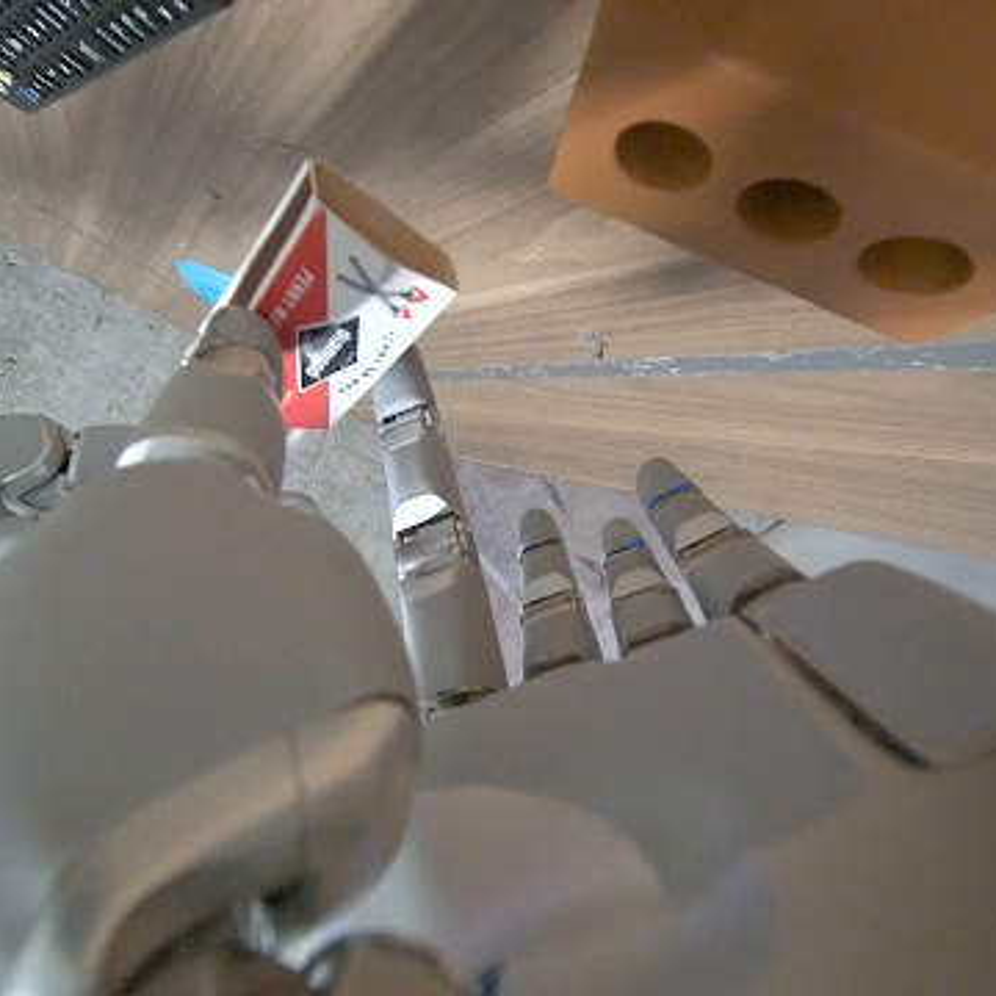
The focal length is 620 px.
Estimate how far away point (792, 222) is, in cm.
13.5
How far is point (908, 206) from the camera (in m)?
0.11
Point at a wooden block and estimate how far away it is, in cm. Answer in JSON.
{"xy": [883, 139], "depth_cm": 10.4}
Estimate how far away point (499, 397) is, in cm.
49.9
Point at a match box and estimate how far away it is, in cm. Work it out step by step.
Pixel: (333, 291)
Edge pixels: (250, 253), (393, 362)
Apparent span = sqrt((393 - 250)**2 + (362 - 253)**2) = 180 px
True span ~ 3.6 cm
Depth = focal length * true span / apparent span = 620 * 3.6 / 180 = 12.4 cm
